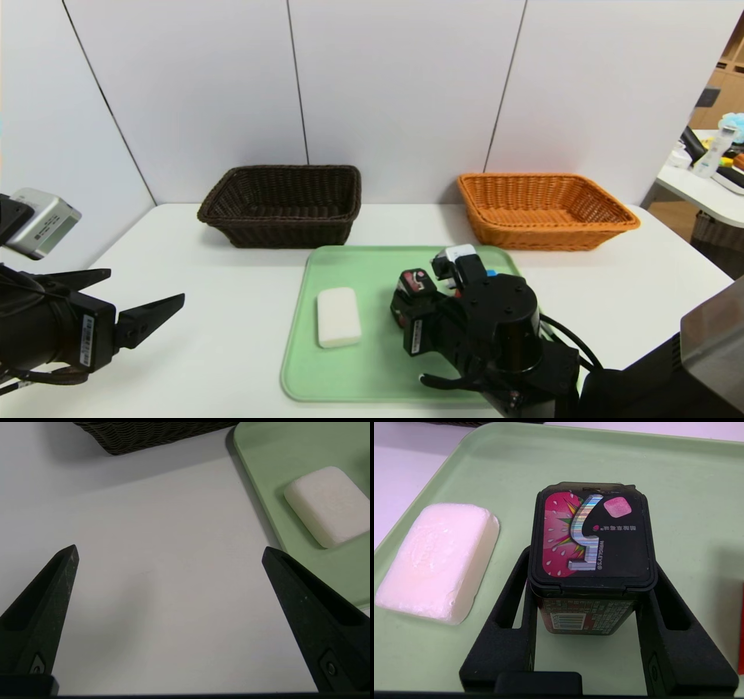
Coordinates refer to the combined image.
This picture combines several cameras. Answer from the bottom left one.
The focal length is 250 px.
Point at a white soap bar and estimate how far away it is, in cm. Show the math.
Location: (332, 504)
Endpoints: (308, 473), (356, 537)
Span in the image = sqrt((356 - 308)^2 + (537 - 473)^2) = 80 px
Actual span: about 8.5 cm
Distance = focal length * actual span / span in the image = 250 * 8.5 / 80 = 26.6 cm
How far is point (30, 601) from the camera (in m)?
0.08
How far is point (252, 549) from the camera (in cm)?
28.3
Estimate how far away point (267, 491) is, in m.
0.30
